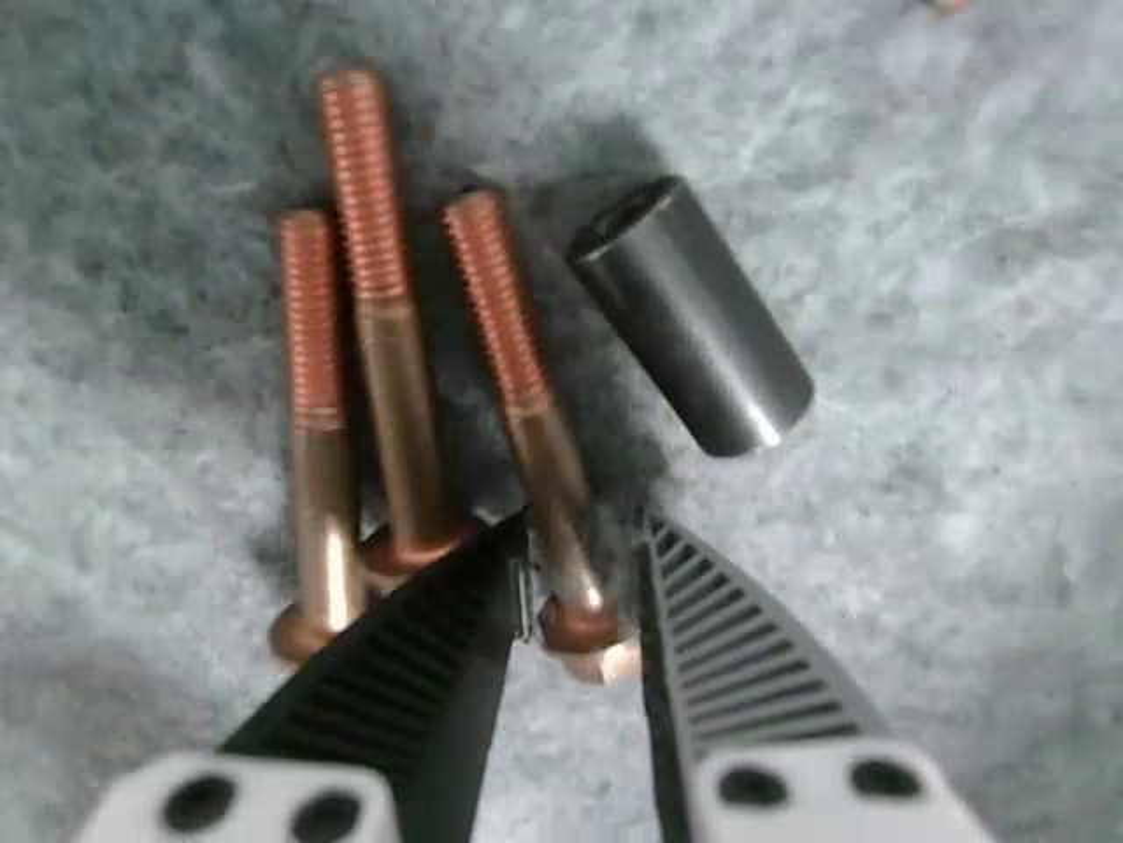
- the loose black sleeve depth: 3.9 in
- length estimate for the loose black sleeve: 1.5 in
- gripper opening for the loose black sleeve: 0.7 in
